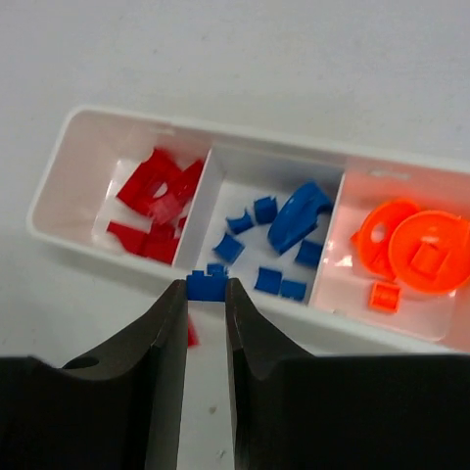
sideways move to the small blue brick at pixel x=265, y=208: 0.034 metres to the right
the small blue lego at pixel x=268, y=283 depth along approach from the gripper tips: 0.060 metres
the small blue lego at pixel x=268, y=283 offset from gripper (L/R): 0.037 metres to the right
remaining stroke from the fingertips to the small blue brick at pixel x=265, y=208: 0.094 metres
